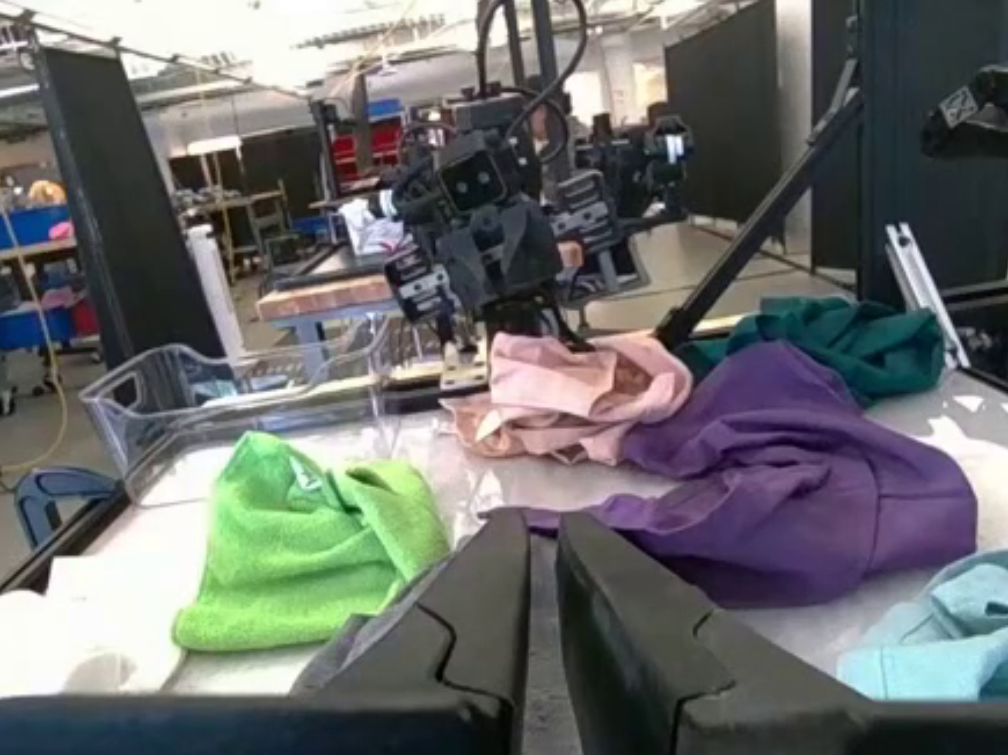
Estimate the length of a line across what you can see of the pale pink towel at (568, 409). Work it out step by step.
True size ≈ 8.9 cm
Edges: (568, 350), (568, 462)
Apparent size = 462 − 350 = 112 px
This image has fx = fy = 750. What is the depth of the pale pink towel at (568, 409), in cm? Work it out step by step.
Distance from the camera = focal length × true size / apparent size = 750 × 8.9 / 112 = 59.6 cm
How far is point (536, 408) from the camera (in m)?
0.59
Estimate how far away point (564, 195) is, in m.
0.56
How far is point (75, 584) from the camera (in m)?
0.40
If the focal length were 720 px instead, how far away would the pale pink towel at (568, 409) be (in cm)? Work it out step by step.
Distance from the camera = focal length × true size / apparent size = 720 × 8.9 / 112 = 57.2 cm
